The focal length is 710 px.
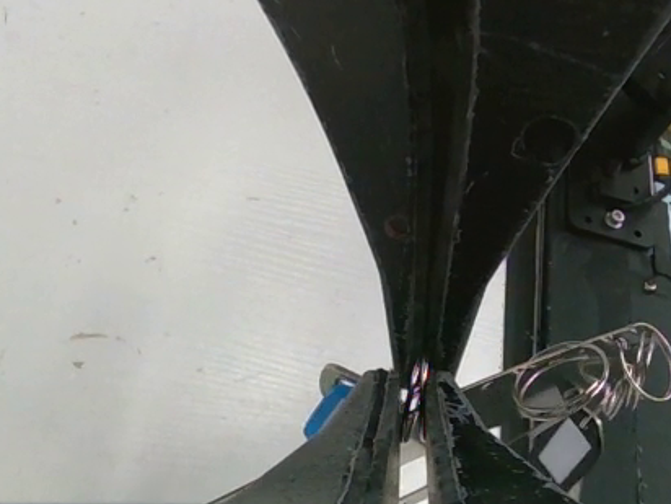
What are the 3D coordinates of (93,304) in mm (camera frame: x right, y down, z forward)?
(-128, 28, 394)

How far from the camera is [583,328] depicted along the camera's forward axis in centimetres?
44.5

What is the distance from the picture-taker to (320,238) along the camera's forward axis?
442mm

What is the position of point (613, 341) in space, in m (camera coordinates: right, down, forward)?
(0.181, 0.058, 0.441)

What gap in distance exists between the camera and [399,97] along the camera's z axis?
0.10m

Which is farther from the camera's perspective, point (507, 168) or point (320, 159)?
point (320, 159)

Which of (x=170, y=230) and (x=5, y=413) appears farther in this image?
(x=170, y=230)

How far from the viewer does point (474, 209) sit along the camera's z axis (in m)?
0.11

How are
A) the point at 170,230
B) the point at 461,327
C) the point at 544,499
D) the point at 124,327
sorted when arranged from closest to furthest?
the point at 544,499
the point at 461,327
the point at 124,327
the point at 170,230

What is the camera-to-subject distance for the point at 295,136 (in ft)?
1.58

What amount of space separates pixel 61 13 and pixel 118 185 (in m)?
0.14

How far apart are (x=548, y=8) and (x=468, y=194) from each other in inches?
1.47

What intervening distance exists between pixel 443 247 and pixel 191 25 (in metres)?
0.44

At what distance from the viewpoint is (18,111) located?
0.45 metres

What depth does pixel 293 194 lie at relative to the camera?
45.5 centimetres

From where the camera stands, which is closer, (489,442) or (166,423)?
(489,442)

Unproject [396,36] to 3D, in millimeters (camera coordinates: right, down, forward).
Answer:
(8, -27, 90)

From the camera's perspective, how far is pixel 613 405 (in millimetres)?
415

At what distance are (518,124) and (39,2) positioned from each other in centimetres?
47.5

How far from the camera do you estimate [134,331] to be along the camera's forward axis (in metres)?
0.39

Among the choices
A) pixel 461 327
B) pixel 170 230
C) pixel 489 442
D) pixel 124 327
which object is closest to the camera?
pixel 489 442

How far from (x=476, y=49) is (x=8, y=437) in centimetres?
33.5

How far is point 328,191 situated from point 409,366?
323 millimetres
